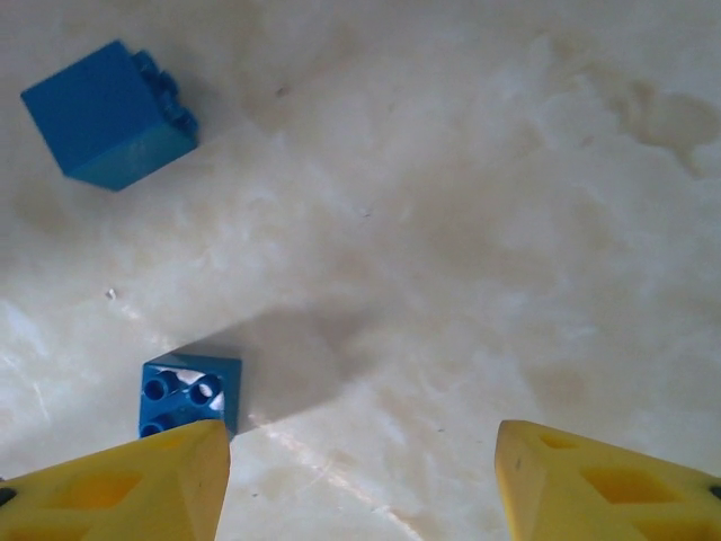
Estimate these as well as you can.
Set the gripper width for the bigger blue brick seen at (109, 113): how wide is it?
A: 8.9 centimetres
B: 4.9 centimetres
B
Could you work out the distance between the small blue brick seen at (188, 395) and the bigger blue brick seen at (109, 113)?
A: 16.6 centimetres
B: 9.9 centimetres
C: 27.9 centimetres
B
